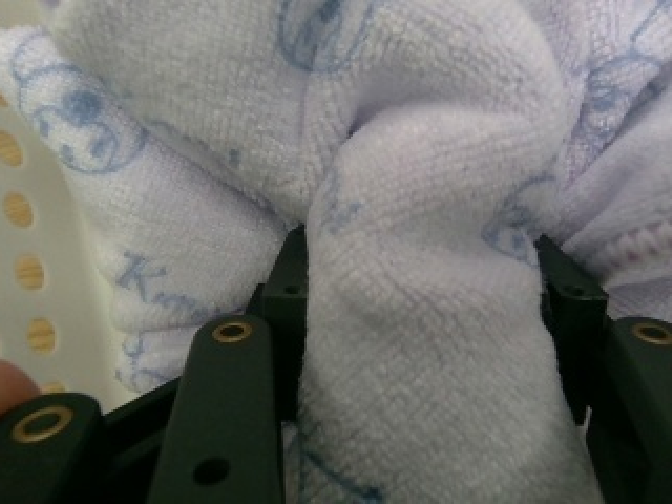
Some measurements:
Say the depth of the pale lilac towel at column 427, row 158. Measure in millimeters.
Answer:
69
Say the depth of the spot at column 662, row 362. Measure in millimeters.
Answer:
62
Say the depth of the spot at column 521, row 343. Measure in millimeters.
Answer:
69
Say the depth of the spot at column 528, row 295. Measure in millimeters.
Answer:
73
Say the depth of the spot at column 219, row 198. Measure in millimeters.
Answer:
95
Say the depth of the spot at column 66, row 316. Measure in millimeters.
Answer:
119
Say how far the pale lilac towel at column 427, row 158 is from the spot at column 521, row 343. Measure in millimeters.
Answer:
32
